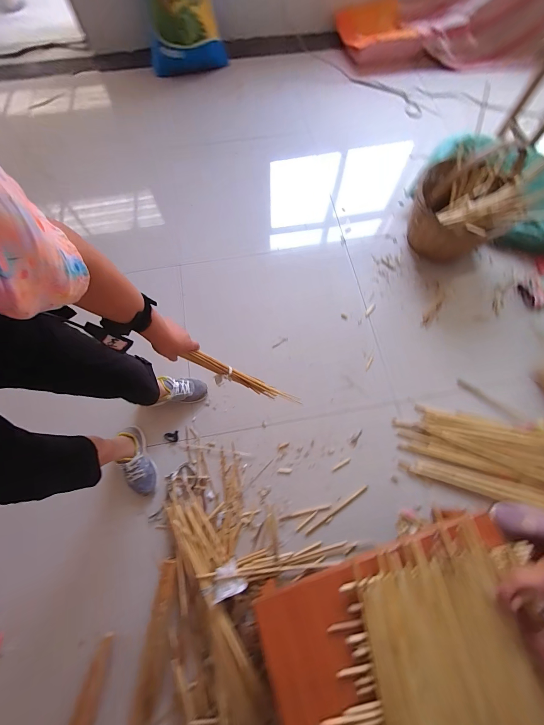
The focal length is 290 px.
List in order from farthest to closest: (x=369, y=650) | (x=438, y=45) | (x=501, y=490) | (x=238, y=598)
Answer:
(x=438, y=45), (x=501, y=490), (x=238, y=598), (x=369, y=650)

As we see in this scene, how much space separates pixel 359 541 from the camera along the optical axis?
95.6 centimetres

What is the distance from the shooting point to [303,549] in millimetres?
960

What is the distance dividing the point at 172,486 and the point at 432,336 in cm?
119.9

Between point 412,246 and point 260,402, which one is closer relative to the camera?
point 260,402

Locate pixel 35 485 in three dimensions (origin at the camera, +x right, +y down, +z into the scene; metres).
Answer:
(-0.478, 0.249, 0.583)

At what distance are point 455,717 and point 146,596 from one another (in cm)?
86.0

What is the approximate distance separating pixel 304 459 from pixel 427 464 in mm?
446

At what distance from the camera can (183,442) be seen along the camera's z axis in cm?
108.4

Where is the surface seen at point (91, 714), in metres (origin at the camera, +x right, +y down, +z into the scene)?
(-0.528, 1.030, 0.843)

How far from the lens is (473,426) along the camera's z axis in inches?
43.03

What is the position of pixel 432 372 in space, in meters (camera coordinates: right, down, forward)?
(0.664, 0.041, 1.189)

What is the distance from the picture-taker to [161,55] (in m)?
1.89

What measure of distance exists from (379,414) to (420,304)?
559 millimetres

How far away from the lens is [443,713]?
637 millimetres

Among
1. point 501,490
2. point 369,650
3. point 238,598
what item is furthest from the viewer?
point 501,490

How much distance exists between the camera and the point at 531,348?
1188 millimetres

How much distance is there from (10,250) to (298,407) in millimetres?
1036

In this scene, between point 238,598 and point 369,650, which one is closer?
point 369,650

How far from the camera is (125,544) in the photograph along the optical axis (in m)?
0.97

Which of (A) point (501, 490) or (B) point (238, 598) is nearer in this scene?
(B) point (238, 598)

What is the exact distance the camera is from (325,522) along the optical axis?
3.246ft

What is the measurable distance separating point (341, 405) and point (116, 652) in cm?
107.1
